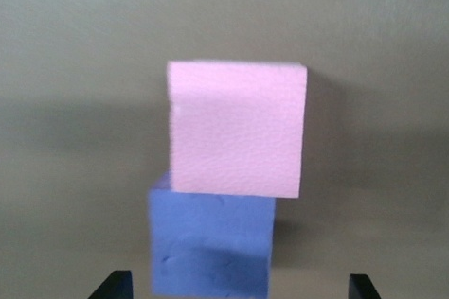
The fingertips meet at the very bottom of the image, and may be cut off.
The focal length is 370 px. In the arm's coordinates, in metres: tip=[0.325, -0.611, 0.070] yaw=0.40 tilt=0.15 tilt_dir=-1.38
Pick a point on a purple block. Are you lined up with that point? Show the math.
Purple block: at (211, 245)
Spot straight below the gripper: (245, 267)
Offset right in the image ≈ -0.017 m
Offset up in the image ≈ 0.011 m
Image right, in the arm's axes = (cos(yaw), sin(yaw)) = (cos(0.40), sin(0.40)) = (0.921, 0.389)
Image up, in the arm's axes = (-sin(yaw), cos(yaw)) = (-0.389, 0.921)
Move = offset right × image right + offset up × image up = -0.017 × (0.921, 0.389) + 0.011 × (-0.389, 0.921) = (-0.020, 0.004) m
Target = tip + move = (0.325, -0.611) + (-0.020, 0.004) = (0.305, -0.607) m
Distance to move = √((-0.020)² + 0.004²) = 0.02040 m
Lined up (within 0.02 m)? 0.02040 ≥ 0.02, so no
